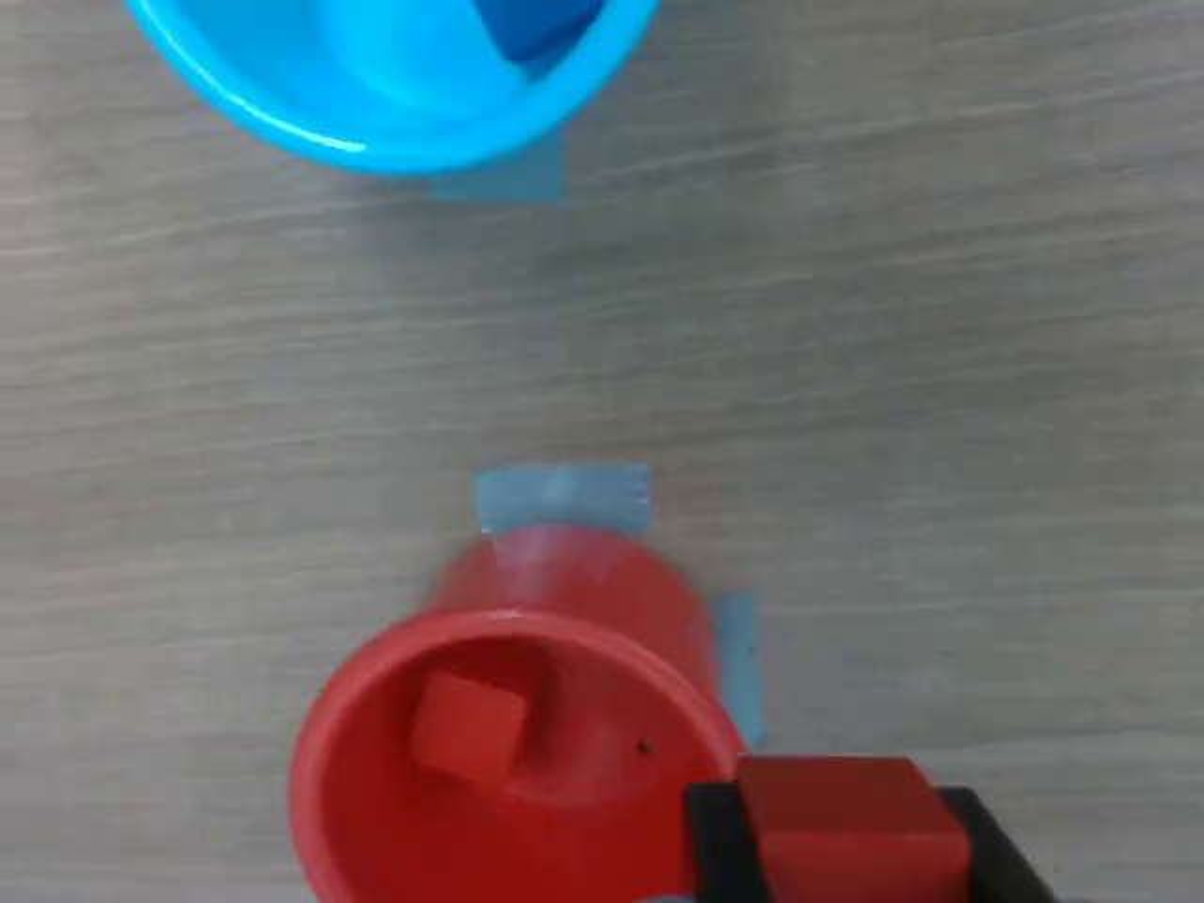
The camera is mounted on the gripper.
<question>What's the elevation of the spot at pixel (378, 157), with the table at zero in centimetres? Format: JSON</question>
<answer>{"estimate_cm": 7.4}</answer>
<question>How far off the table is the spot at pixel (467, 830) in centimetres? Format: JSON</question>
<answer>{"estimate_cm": 2.6}</answer>
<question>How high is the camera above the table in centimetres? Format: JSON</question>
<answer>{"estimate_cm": 27.2}</answer>
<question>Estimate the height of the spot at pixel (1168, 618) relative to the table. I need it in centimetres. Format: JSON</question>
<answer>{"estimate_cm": 0.0}</answer>
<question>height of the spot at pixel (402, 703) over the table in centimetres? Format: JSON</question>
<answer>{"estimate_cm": 3.1}</answer>
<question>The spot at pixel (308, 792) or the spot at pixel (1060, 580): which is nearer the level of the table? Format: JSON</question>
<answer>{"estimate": "spot at pixel (1060, 580)"}</answer>
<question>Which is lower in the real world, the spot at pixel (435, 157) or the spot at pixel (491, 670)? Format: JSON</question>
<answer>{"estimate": "spot at pixel (491, 670)"}</answer>
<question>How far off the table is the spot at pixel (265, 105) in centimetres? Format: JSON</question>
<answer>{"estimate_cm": 7.4}</answer>
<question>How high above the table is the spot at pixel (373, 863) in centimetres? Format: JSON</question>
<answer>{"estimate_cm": 6.1}</answer>
